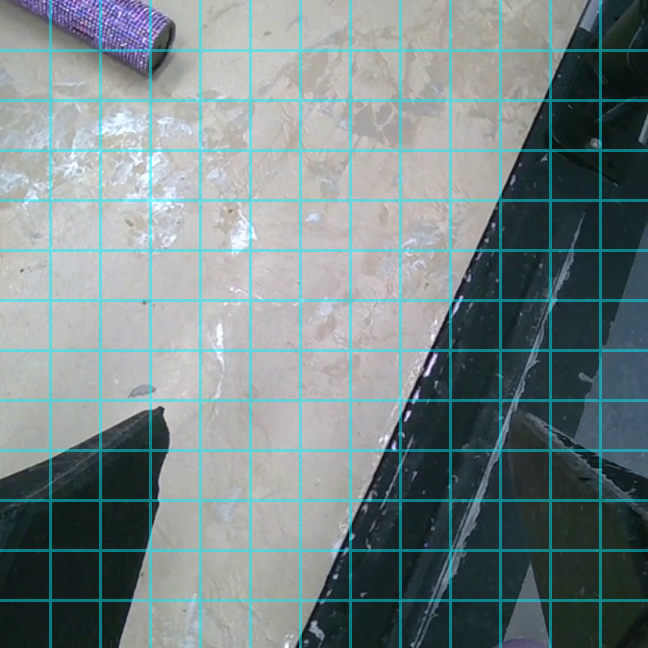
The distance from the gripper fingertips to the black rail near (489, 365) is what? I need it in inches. 9.9 in
